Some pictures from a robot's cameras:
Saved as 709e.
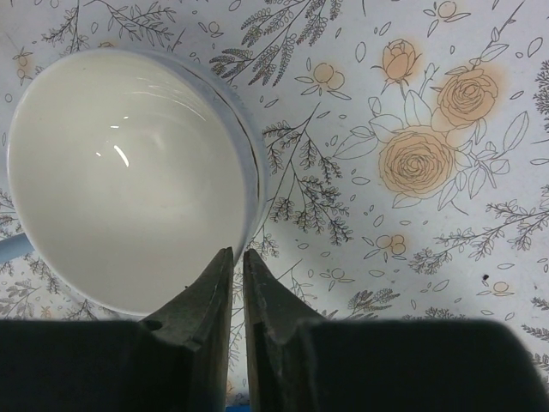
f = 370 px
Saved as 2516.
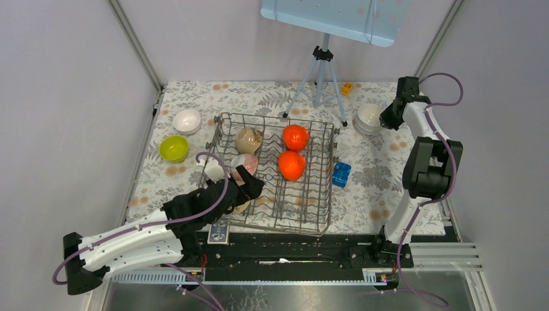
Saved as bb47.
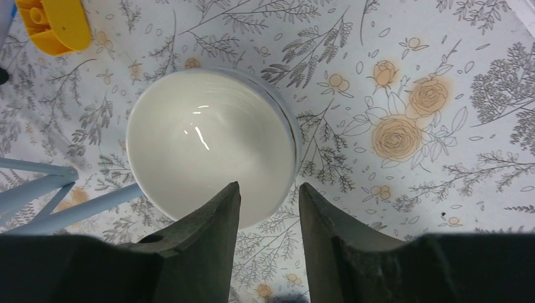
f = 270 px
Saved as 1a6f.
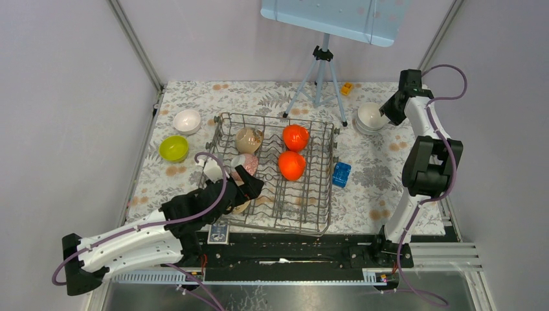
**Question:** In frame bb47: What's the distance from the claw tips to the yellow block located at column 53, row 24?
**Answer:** 25.3 cm

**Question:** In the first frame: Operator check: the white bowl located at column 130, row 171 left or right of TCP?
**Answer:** left

